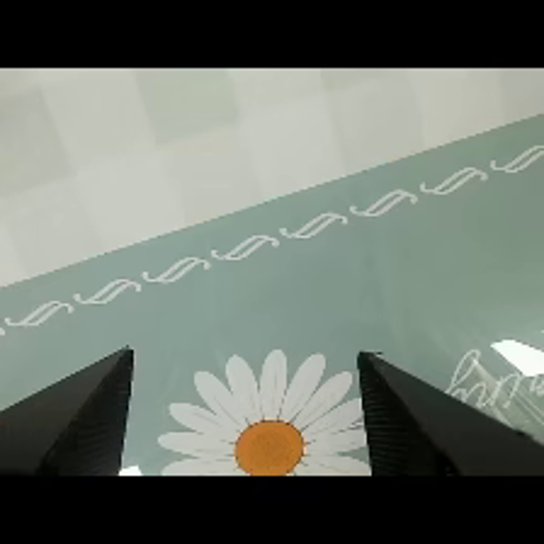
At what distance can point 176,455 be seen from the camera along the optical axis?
31.4cm

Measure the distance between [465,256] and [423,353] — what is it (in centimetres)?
5.5

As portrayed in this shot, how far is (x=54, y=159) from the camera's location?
0.26 meters

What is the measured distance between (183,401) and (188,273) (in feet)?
0.23

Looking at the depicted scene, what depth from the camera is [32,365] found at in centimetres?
29.0

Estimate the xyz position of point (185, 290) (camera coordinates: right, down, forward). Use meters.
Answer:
(-0.033, 0.004, 0.285)

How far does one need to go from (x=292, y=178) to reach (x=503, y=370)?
157mm

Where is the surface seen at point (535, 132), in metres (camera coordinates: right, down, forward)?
(0.133, -0.071, 0.276)

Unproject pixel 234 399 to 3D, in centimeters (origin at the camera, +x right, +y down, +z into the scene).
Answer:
(-1.0, 6.2, 30.6)

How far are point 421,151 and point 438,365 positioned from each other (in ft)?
0.37

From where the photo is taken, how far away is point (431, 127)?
0.27 meters

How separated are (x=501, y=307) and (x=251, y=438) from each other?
149 millimetres

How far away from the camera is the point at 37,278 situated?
277 millimetres

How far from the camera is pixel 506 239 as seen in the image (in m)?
0.29

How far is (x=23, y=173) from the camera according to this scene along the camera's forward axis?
0.26 meters

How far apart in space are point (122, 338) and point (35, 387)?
2.05 inches

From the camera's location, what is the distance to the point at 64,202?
26.6 cm

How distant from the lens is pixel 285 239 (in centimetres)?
28.2
